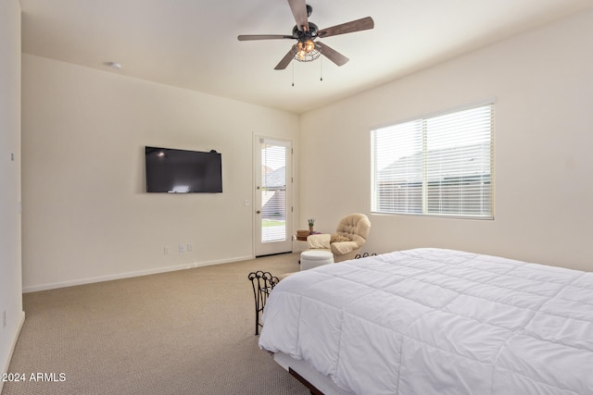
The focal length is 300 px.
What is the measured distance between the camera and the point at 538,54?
3188 millimetres

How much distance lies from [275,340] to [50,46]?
4228 millimetres

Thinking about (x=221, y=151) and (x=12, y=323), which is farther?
(x=221, y=151)

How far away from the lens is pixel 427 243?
4.18 m

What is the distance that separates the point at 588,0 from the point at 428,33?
134cm

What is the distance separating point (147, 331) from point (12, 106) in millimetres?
2255

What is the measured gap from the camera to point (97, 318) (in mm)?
2947

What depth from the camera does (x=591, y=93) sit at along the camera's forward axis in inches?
113

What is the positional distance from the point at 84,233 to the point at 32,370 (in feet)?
7.75

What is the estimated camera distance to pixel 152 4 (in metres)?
2.78

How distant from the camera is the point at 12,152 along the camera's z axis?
2533 millimetres

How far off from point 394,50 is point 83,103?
4.14 meters

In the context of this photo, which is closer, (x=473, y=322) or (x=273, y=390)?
(x=473, y=322)

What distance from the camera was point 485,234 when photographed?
359 centimetres

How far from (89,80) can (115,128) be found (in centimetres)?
68

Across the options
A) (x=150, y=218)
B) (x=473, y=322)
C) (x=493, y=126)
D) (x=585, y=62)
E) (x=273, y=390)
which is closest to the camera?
(x=473, y=322)

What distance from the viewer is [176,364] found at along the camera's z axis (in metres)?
2.17

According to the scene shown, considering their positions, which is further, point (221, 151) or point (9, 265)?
point (221, 151)

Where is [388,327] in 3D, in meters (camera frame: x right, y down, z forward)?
(0.39, 0.55, 1.28)

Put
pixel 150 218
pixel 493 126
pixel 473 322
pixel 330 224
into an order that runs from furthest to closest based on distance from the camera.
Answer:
pixel 330 224 → pixel 150 218 → pixel 493 126 → pixel 473 322

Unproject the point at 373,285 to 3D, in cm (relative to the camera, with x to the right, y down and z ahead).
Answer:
(44, 50, 170)

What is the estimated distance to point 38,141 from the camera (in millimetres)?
3811

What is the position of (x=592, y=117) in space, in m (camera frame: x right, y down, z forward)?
(2.83, -0.77, 2.87)
